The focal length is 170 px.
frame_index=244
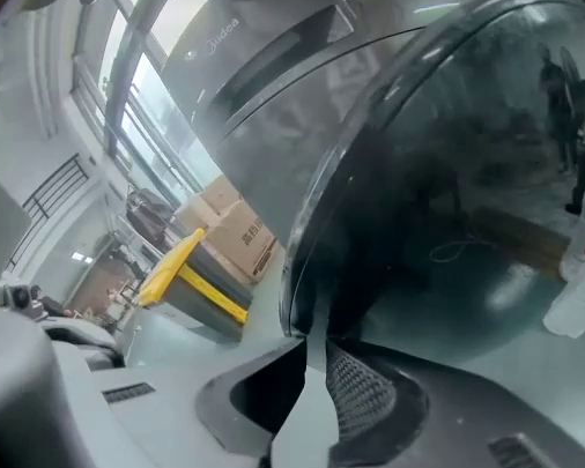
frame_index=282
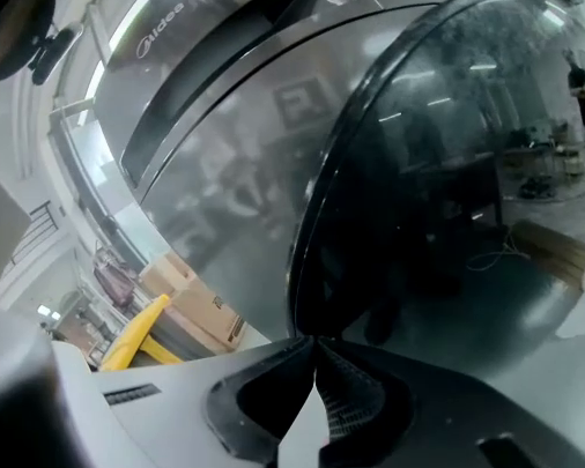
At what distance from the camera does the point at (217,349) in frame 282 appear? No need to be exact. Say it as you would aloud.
Ninety centimetres
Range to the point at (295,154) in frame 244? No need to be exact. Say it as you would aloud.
Seventeen centimetres
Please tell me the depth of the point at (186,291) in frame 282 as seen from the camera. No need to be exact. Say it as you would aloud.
Eighty-eight centimetres
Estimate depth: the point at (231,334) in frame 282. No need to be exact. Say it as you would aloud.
Ninety-nine centimetres
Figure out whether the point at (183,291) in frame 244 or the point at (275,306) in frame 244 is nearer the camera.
The point at (183,291) in frame 244
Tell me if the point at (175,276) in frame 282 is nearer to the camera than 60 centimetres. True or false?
False
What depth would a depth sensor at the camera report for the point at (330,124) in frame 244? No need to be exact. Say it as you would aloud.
Fourteen centimetres
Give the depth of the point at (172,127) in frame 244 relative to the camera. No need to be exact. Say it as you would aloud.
One hundred seventy-one centimetres
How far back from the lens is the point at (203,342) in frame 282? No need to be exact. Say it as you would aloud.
Eighty-five centimetres
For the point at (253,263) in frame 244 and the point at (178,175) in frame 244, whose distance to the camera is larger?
The point at (178,175) in frame 244
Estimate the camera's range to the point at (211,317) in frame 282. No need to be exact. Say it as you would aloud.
Ninety-four centimetres
